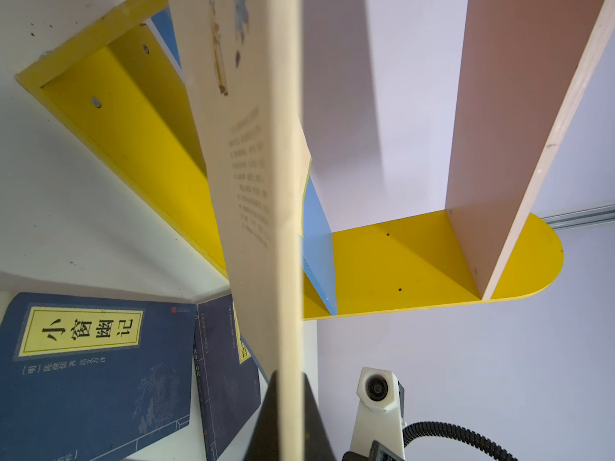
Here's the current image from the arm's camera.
### What's the depth to the point at (x=173, y=371) in mm?
Its depth is about 279 millimeters.

### Along the viewing direction, how far away is the point at (x=184, y=377) in mm?
Looks like 293 millimeters.

### What is the depth value of the point at (x=489, y=370) in mm?
Approximately 731 millimeters.

### nearer the camera? the point at (x=76, y=196) or the point at (x=16, y=236)
It's the point at (x=16, y=236).

### Depth estimate for the point at (x=12, y=246), please. I need it in mm.
Its depth is about 171 millimeters.

### how far between the point at (x=16, y=236) and the point at (x=76, y=196)
I need it in mm.
I get 56 millimeters.

### What depth does the camera see the point at (x=268, y=414) at in mm?
Maybe 70 millimeters.

